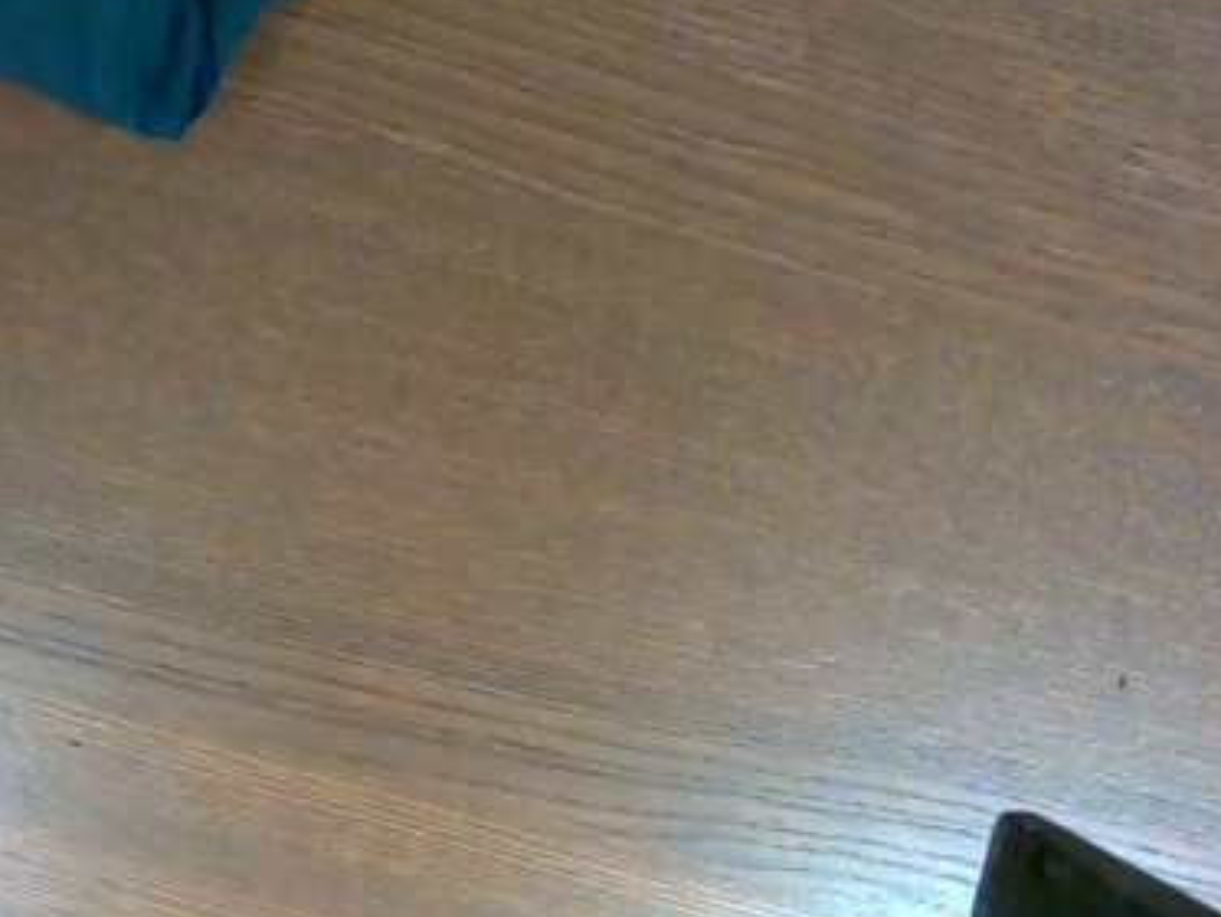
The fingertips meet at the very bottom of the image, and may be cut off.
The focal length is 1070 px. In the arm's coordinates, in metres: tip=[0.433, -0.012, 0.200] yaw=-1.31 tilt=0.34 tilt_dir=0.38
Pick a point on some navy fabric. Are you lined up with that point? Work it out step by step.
Navy fabric: pixel (93, 1)
Spot straight below the gripper: (501, 532)
Error right in the image ≈ -0.098 m
Error up in the image ≈ 0.131 m
Image right, in the arm's axes = (cos(yaw), sin(yaw)) = (cos(-1.31), sin(-1.31)) = (0.258, -0.966)
Image up, in the arm's axes = (-sin(yaw), cos(yaw)) = (0.966, 0.258)
Move = error right · image right + error up · image up = -0.098 · (0.258, -0.966) + 0.131 · (0.966, 0.258) = (0.101, 0.128) m
Target = tip + move = (0.433, -0.012) + (0.101, 0.128) = (0.534, 0.116) m
Length of the move = √(0.101² + 0.128²) = 0.163 m
Lined up (within 0.02 m)? 0.163 ≥ 0.02, so no
